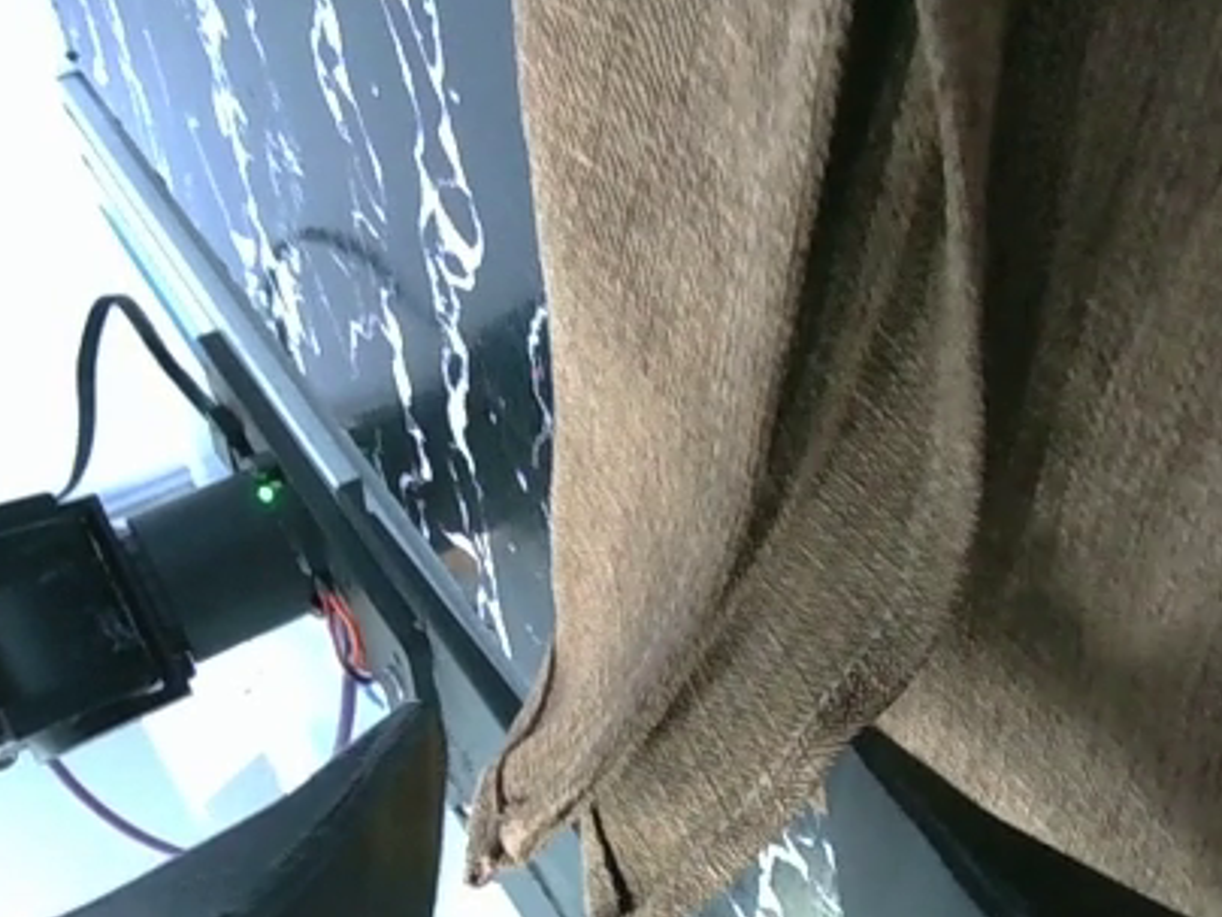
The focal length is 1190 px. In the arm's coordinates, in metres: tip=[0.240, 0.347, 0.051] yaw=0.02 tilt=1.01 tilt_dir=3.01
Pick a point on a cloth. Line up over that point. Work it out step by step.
Cloth: pixel (1066, 240)
Spot straight below the gripper: (738, 676)
Error right in the image ≈ 0.022 m
Error up in the image ≈ 0.067 m
Image right, in the arm's axes = (cos(yaw), sin(yaw)) = (cos(0.02), sin(0.02)) = (1.000, 0.020)
Image up, in the arm's axes = (-sin(yaw), cos(yaw)) = (-0.020, 1.000)
Move = error right × image right + error up × image up = 0.022 × (1.000, 0.020) + 0.067 × (-0.020, 1.000) = (0.021, 0.067) m
New position = tip + move = (0.240, 0.347) + (0.021, 0.067) = (0.261, 0.414) m
Length of the move = √(0.021² + 0.067²) = 0.070 m
Lined up to begin with (within 0.02 m)? 0.070 ≥ 0.02, so no
